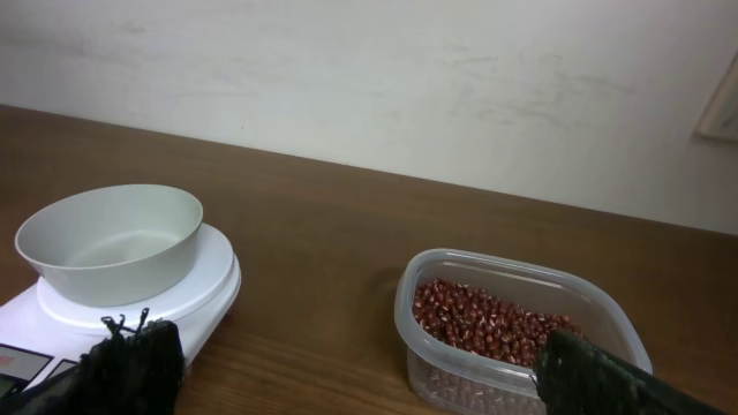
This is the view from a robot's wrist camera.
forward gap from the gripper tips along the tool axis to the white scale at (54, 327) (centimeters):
13.2
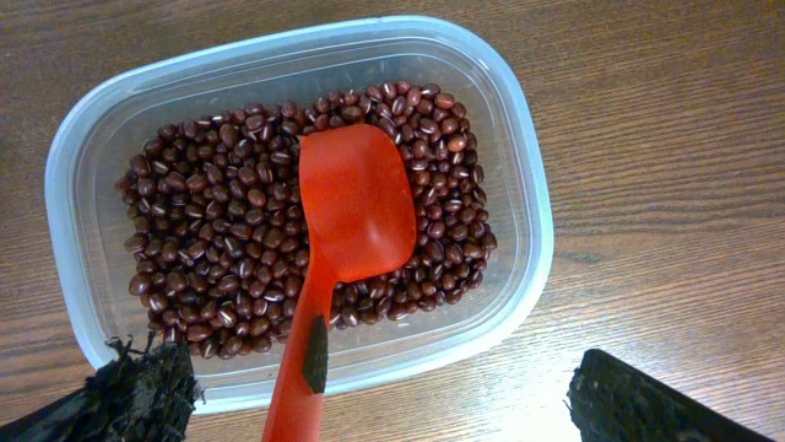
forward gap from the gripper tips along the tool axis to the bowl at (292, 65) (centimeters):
7.4
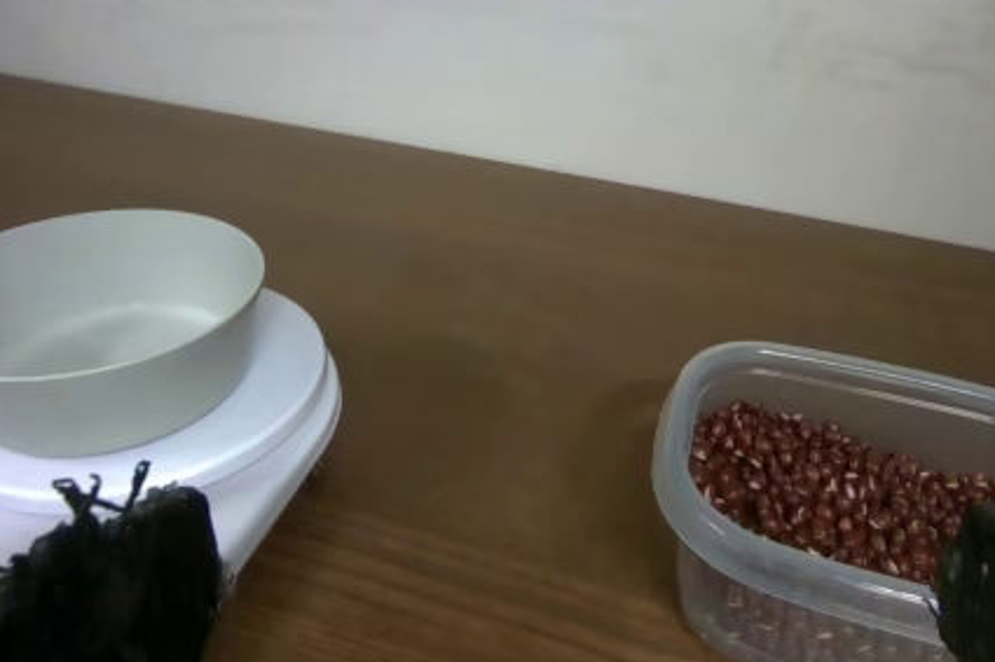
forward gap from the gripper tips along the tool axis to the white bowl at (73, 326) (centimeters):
20.9
